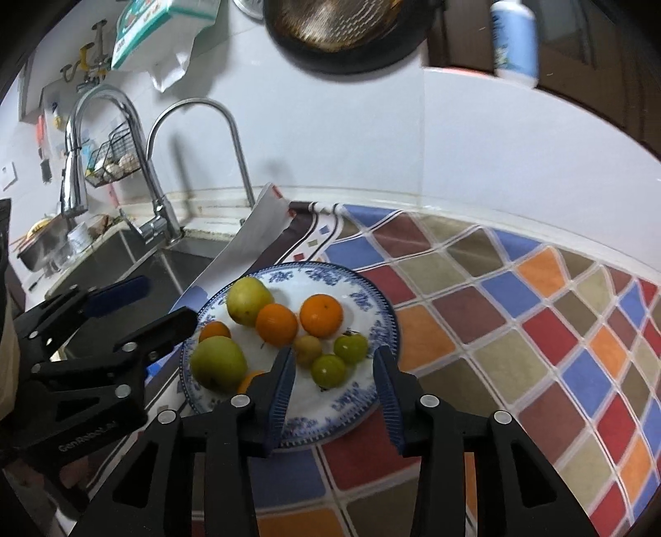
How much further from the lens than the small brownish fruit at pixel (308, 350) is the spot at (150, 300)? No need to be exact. 139 mm
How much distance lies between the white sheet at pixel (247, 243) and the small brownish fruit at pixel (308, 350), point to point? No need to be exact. 197 mm
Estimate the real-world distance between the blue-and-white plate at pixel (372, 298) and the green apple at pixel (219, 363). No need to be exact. 160 mm
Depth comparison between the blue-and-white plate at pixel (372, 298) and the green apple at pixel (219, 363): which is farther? the blue-and-white plate
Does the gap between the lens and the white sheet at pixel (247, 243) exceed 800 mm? nope
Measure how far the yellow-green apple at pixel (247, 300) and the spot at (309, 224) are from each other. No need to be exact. 205 mm
